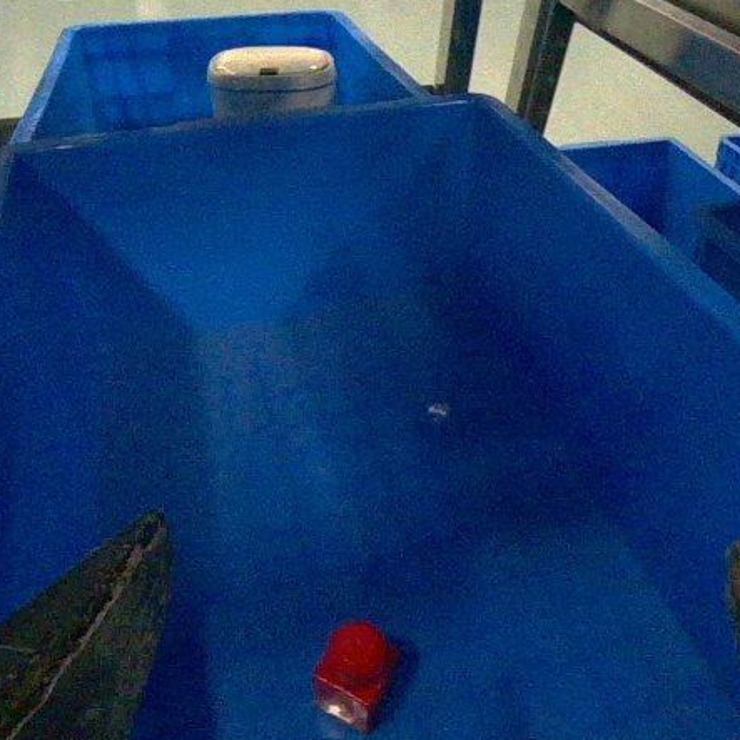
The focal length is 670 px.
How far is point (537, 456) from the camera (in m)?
0.459
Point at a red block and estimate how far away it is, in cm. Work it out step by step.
Pixel: (354, 677)
Opposite edges: (319, 659), (388, 687)
Size in pixels = √((388 - 319)² + (687 - 659)²) = 74 px
True size ≈ 3.5 cm
Depth = focal length · true size / size in pixels = 670 · 3.5 / 74 = 31.7 cm
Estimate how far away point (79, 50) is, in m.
0.753
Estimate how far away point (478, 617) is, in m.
0.371
